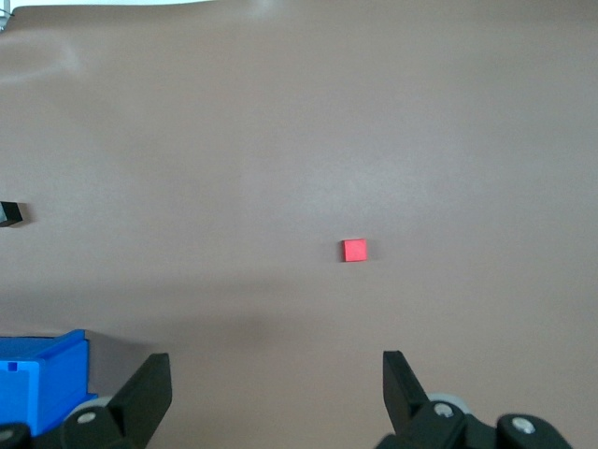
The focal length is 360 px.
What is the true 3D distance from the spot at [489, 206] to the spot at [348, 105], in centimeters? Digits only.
30.8
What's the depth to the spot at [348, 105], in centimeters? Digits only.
64.2
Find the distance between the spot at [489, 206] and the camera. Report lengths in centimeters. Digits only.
64.1
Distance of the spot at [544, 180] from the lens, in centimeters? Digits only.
63.9
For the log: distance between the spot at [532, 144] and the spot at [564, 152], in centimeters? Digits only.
6.0
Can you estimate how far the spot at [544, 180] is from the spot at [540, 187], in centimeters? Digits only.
1.5
